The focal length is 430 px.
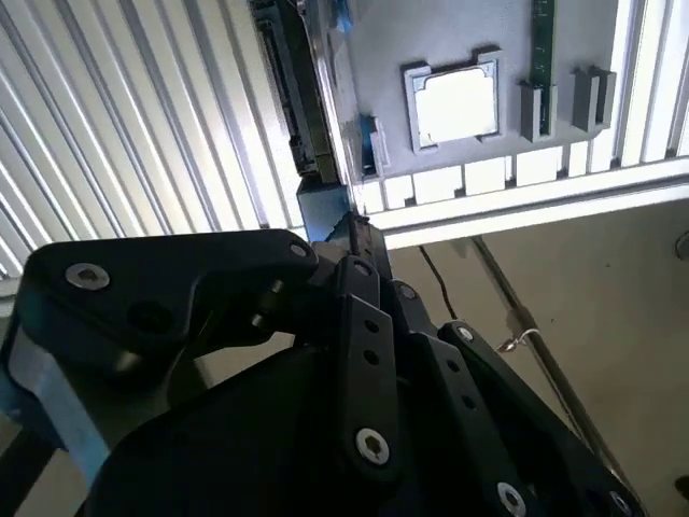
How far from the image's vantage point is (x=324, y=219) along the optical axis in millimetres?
167

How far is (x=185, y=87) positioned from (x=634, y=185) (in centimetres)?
34.7

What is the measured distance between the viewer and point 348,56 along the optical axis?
10.73 inches

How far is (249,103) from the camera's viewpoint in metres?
0.297

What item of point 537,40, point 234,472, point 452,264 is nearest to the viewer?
point 234,472

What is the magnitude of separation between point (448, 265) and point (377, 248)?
1232mm

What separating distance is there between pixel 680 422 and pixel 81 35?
223.5cm

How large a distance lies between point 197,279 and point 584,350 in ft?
5.564

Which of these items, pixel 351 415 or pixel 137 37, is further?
pixel 137 37

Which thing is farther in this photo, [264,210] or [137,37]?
[264,210]

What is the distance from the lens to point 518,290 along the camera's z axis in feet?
4.475

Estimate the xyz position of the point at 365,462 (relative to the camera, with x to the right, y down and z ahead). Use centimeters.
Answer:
(0.3, 3.0, 6.3)

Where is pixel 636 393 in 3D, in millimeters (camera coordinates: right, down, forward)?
(1121, 524, 1606)

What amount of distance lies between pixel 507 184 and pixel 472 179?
30mm

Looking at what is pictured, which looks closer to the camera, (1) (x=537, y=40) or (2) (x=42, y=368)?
(2) (x=42, y=368)

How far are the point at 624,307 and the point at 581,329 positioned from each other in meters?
0.149

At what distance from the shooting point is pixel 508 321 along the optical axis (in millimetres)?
541

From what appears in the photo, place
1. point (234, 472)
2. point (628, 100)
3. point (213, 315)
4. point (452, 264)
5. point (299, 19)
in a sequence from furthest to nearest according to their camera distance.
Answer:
point (452, 264)
point (628, 100)
point (299, 19)
point (213, 315)
point (234, 472)

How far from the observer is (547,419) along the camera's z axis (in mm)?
95

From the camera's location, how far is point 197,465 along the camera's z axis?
0.059 metres

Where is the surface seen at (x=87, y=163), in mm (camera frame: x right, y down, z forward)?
(-193, -70, 321)

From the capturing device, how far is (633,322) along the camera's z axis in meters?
1.429

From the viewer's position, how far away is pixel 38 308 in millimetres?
67
